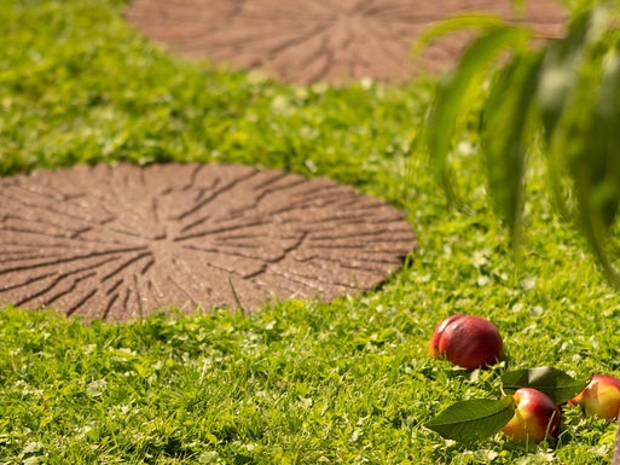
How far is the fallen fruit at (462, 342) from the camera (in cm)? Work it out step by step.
Opposite edges: (429, 342), (502, 342)
Real span ≈ 9.7 cm
Apparent span = 502 − 429 = 73 px
Focal length ≈ 2040 px
Depth = focal length × real span / apparent span = 2040 × 9.7 / 73 = 271.1 cm
